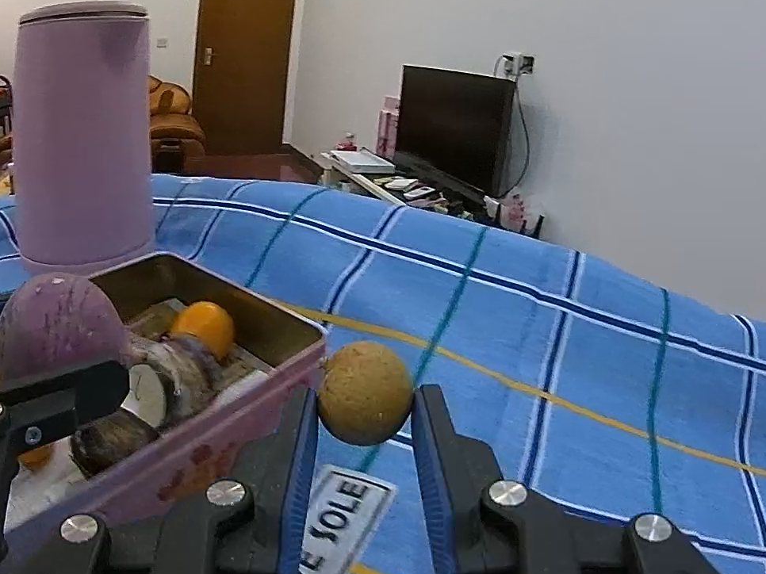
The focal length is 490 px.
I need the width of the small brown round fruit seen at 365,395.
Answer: 0.9 in.
